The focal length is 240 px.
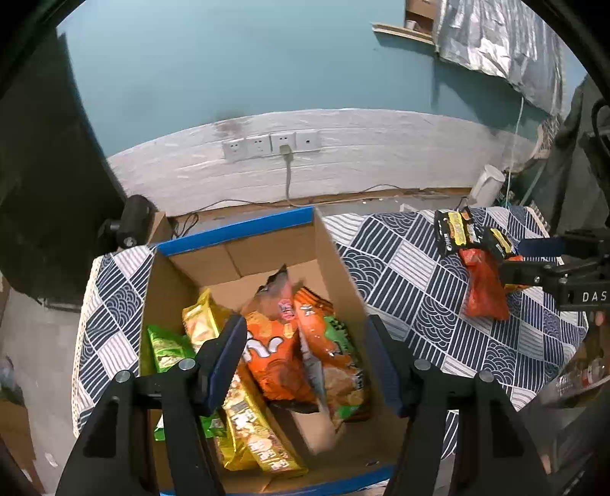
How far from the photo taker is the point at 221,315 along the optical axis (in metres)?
0.23

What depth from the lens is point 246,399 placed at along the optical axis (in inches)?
7.39

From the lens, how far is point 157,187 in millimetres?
797

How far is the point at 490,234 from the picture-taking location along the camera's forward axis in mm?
349

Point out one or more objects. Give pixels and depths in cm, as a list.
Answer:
- orange bag [275, 355]: 21.3 cm
- cardboard box [336, 256]: 25.0 cm
- yellow bag [248, 424]: 18.1 cm
- orange-green bag [336, 363]: 22.0 cm
- green bag [168, 349]: 19.8 cm

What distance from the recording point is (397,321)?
29.1 centimetres

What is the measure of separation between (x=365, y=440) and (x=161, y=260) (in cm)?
35.0

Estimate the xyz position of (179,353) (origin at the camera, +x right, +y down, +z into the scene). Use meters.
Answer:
(-0.127, 0.099, 0.202)

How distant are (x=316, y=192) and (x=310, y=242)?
66.5cm

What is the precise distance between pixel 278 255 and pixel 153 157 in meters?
0.73

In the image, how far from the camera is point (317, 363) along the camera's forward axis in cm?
23.1

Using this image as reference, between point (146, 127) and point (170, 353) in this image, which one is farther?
point (146, 127)

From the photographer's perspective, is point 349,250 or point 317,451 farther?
point 349,250

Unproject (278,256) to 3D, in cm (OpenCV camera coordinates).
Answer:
(-3.7, 0.0, 34.5)

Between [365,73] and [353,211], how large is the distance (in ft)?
1.82

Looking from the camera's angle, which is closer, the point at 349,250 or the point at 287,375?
the point at 287,375

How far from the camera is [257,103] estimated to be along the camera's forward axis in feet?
2.03

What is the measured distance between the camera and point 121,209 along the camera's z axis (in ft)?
2.46
